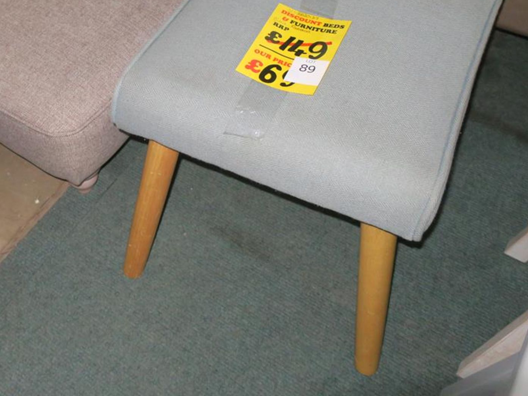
Could a parallel gripper set to 3.1 inches close around the small wooden foot at [372, 295]? Write 1 for yes and 0 for no. 1
I'd like the distance from the camera to the beige fabric footstool at [38, 23]. Use inches. around 51.0 inches
I need the length of the piece of white paper at [306, 71]. Use inches. around 2.2 inches
